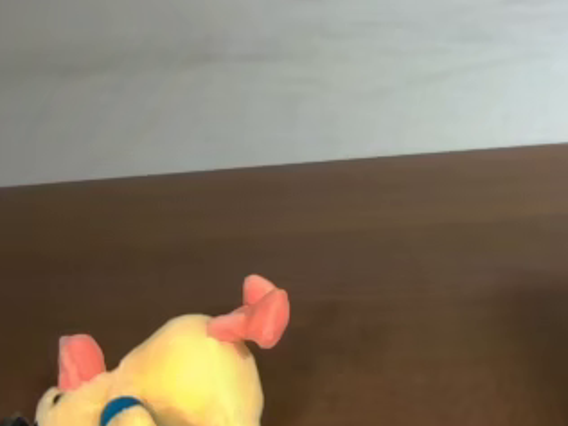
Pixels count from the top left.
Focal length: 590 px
Give me the depth of the point at [486, 408].
Answer: Around 0.303 m.
is the point at [344, 18] further away than 0.4 m from cam
Answer: Yes.
Can you tell how far the point at [24, 189] is from the camera?
Answer: Depth: 0.666 m.
